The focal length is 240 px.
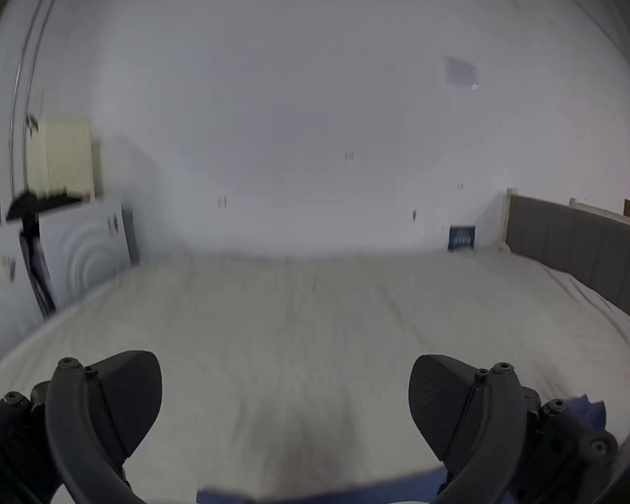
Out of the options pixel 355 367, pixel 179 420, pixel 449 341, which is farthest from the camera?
pixel 449 341

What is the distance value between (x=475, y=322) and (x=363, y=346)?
13.11 inches

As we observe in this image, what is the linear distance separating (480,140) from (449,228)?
532mm

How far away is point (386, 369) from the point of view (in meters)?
0.45

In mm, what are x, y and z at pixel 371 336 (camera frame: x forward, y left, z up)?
(560, -139, -206)

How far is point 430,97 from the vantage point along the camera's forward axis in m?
0.98

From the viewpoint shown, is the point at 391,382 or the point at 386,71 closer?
the point at 391,382

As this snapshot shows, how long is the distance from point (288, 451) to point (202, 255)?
1011 millimetres

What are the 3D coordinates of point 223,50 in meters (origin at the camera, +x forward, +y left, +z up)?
(0.895, 0.446, 1.047)

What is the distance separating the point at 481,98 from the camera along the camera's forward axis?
0.96m

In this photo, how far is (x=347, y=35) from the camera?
2.892ft

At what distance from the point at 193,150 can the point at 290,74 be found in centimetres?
63.6

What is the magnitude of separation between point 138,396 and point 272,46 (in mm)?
1372

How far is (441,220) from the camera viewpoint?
1.19 meters

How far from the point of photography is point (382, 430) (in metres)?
0.32

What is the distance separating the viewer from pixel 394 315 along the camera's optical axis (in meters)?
0.64

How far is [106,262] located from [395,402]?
4.394 ft

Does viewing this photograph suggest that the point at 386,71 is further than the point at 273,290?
Yes

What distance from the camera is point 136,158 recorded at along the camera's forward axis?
1076mm

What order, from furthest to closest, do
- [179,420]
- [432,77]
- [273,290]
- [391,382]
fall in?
[432,77] > [273,290] > [391,382] > [179,420]

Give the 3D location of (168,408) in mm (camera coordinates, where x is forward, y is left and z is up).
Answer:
(326, 255, -294)

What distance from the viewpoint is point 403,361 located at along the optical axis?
0.47 meters

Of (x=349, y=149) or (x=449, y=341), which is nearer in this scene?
(x=449, y=341)
